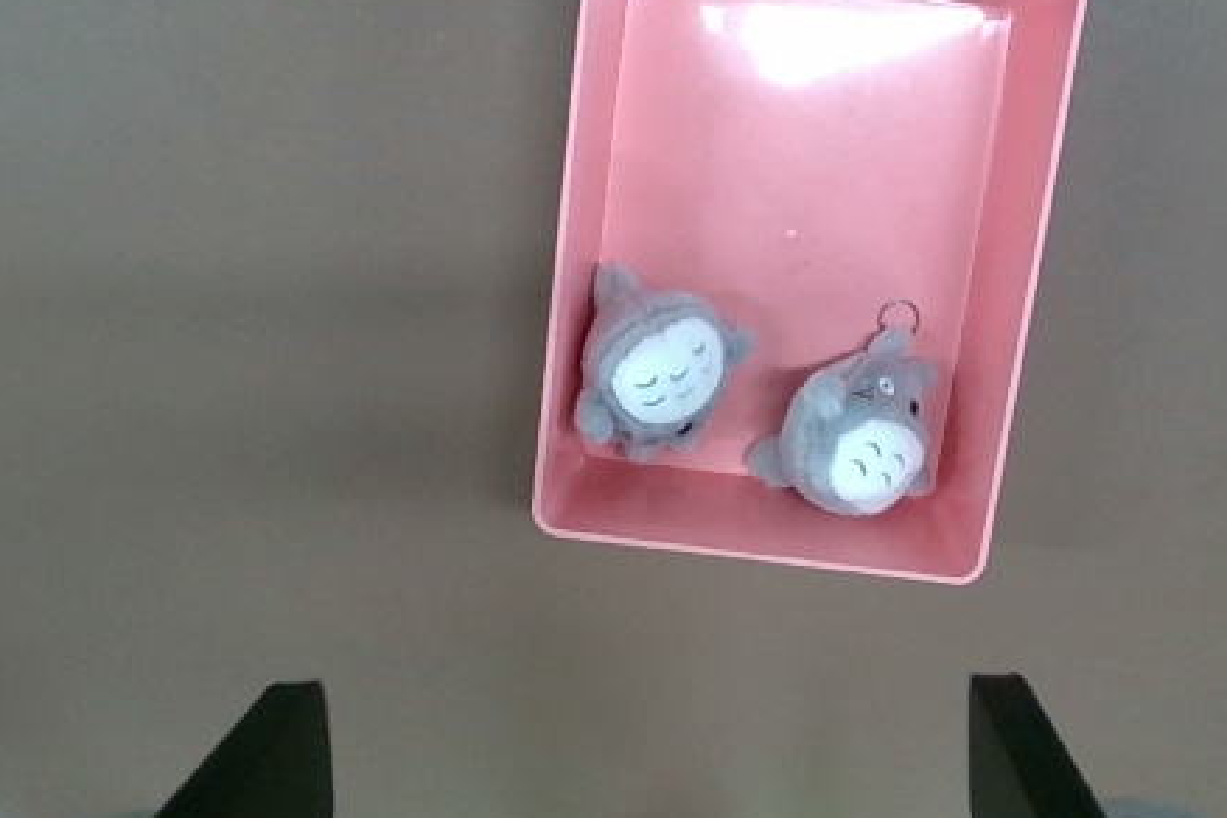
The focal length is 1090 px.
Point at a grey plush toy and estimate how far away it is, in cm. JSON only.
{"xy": [662, 354], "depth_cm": 59.0}
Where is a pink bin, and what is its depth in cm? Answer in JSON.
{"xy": [816, 116], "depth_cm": 62.5}
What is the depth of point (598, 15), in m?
0.556
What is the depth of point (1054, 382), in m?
0.654
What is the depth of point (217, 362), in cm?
66.6
